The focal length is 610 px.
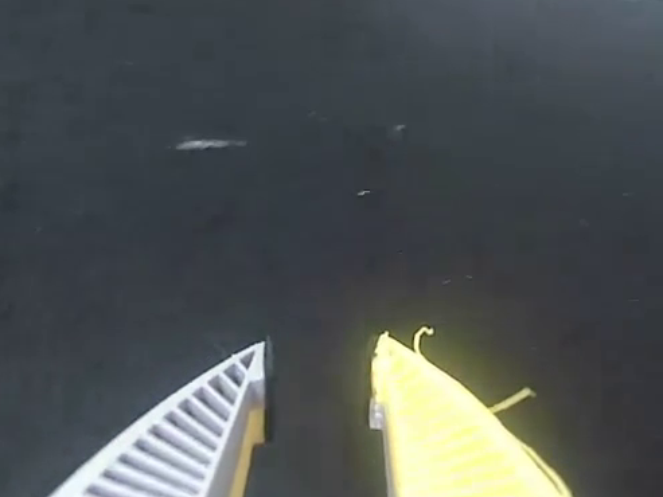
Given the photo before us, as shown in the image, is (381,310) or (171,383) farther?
(381,310)

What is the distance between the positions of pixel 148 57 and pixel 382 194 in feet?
0.504

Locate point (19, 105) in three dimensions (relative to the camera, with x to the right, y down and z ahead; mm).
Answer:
(-153, -70, 299)

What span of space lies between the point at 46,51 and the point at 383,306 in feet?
0.753

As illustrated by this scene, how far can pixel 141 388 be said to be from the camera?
0.218 metres

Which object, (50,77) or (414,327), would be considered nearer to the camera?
(414,327)

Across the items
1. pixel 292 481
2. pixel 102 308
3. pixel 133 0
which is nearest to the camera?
pixel 292 481

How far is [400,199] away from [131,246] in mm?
124

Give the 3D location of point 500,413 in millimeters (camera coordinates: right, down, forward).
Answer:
(64, 62, 231)

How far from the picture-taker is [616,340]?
0.257 meters

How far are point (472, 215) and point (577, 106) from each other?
0.118 metres

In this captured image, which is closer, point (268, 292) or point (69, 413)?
point (69, 413)

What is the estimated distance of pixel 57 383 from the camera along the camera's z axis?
0.215m

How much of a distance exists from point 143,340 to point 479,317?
0.135m

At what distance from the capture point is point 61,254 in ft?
0.814

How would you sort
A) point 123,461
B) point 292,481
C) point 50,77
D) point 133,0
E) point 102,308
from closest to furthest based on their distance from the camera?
1. point 123,461
2. point 292,481
3. point 102,308
4. point 50,77
5. point 133,0

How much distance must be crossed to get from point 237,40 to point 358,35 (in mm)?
74

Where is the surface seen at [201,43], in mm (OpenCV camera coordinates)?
(-74, -117, 348)

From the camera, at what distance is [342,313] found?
24.9 centimetres

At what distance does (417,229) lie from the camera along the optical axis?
0.282 m

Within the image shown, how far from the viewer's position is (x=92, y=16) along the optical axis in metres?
0.352

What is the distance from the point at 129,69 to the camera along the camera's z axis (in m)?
0.327

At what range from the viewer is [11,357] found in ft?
0.718
